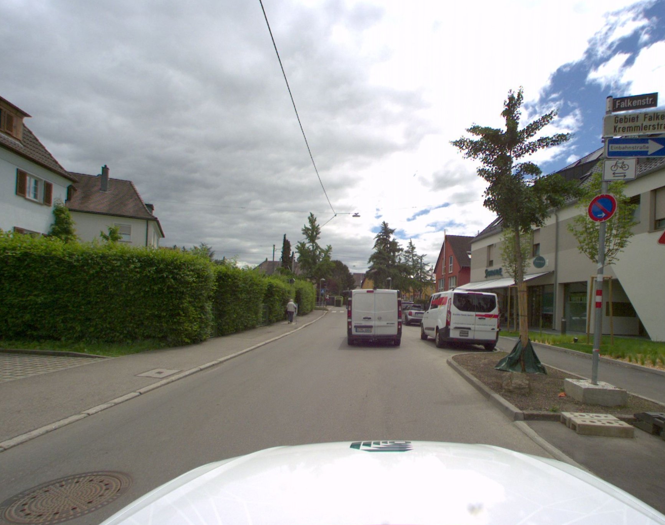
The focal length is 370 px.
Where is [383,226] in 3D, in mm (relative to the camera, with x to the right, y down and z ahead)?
(7808, -5192, 55371)

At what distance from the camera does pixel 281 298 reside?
78.0 ft

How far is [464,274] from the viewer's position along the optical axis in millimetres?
41540

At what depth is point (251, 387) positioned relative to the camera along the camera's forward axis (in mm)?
6447

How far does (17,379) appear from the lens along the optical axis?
656 cm

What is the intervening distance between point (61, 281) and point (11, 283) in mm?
1123

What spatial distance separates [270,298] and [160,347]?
11.2 meters

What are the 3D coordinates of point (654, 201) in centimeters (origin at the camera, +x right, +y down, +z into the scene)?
(1328, -253, 1422)

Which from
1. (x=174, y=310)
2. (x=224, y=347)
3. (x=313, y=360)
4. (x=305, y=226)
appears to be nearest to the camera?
(x=313, y=360)

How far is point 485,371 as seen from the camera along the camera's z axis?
7.12 meters

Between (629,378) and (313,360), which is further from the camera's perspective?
(313,360)

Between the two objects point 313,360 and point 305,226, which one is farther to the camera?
point 305,226

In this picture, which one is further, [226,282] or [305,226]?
[305,226]

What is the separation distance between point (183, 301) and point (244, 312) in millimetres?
5679

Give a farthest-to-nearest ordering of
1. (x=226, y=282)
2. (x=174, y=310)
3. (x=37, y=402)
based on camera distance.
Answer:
(x=226, y=282)
(x=174, y=310)
(x=37, y=402)

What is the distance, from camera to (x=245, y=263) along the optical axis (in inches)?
637

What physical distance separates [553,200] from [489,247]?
913 inches

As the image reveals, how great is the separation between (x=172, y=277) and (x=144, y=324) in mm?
1469

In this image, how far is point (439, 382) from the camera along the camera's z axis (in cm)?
645

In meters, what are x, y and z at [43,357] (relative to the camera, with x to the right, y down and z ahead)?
(-6.29, 2.10, 8.85)

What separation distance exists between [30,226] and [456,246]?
38220 millimetres

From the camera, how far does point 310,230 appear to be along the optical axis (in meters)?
55.5

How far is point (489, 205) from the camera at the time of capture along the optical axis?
26.7 feet
